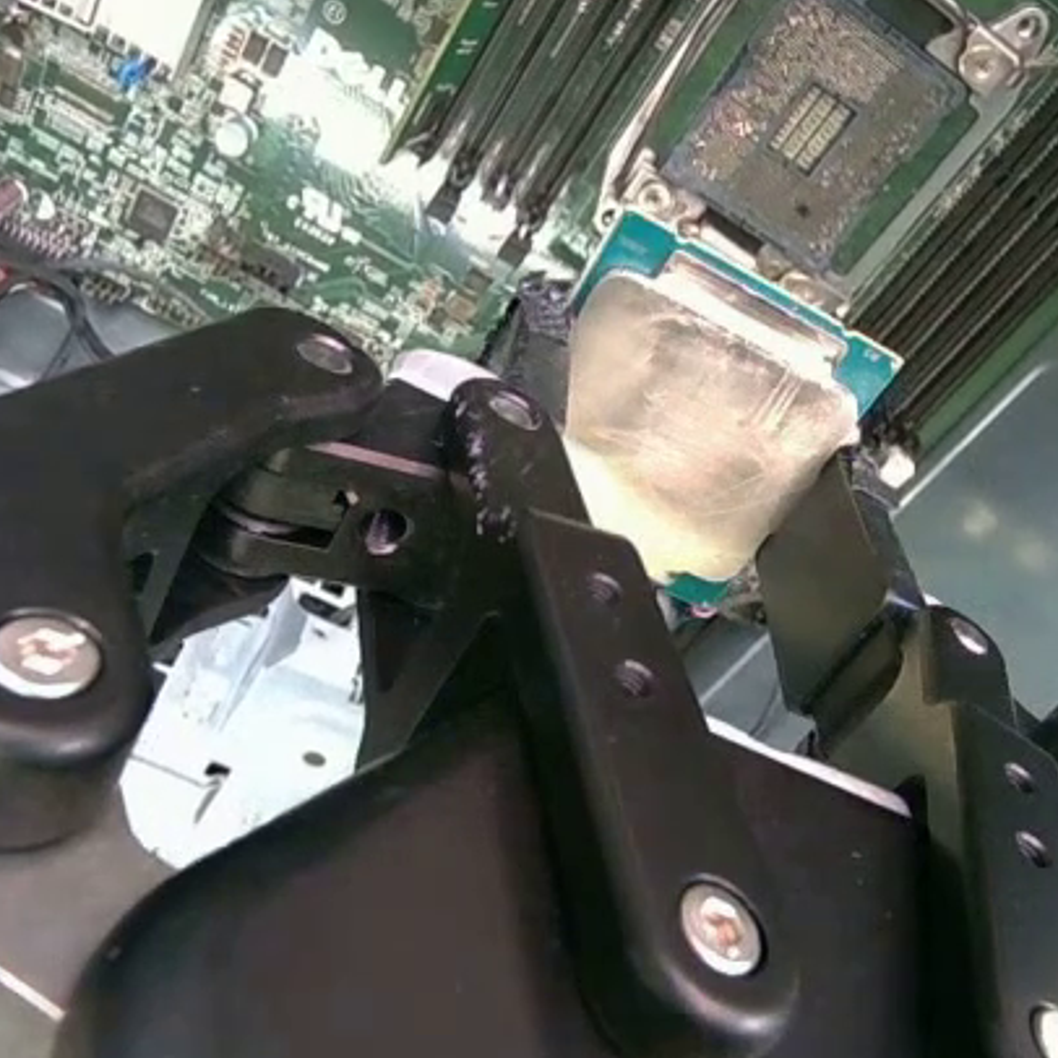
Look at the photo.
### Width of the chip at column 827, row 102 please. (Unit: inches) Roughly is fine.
2 in

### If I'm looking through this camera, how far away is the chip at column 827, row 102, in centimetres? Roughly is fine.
25 cm

